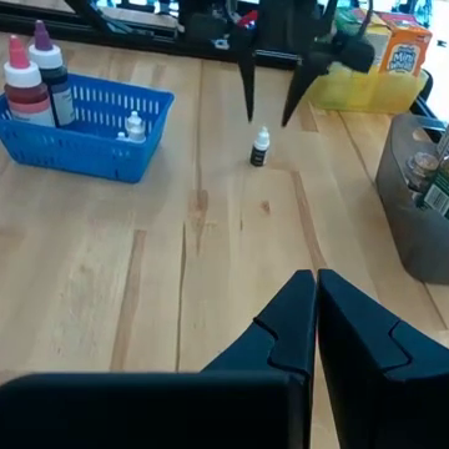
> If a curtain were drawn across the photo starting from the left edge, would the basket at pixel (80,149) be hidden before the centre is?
yes
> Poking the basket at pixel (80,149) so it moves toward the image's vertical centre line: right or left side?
left
